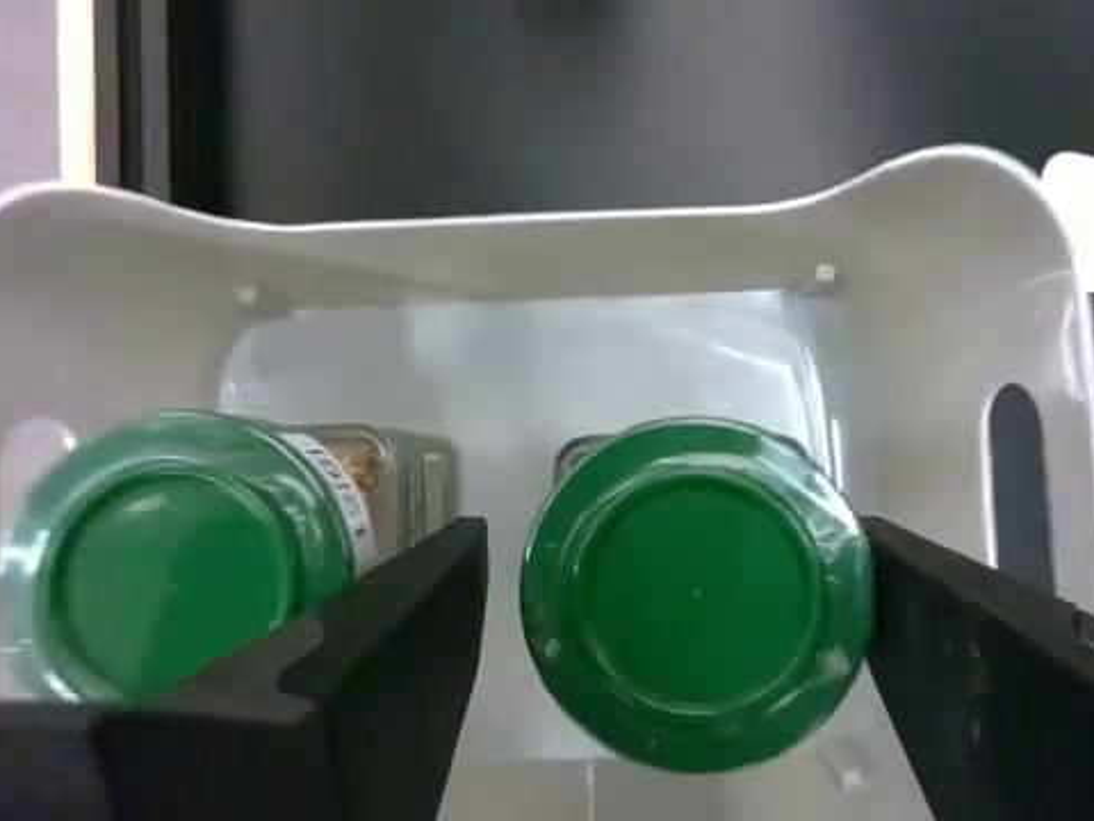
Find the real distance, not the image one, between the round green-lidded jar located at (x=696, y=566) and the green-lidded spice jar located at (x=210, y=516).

2.4 in.

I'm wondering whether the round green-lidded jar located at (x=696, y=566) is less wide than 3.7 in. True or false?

True.

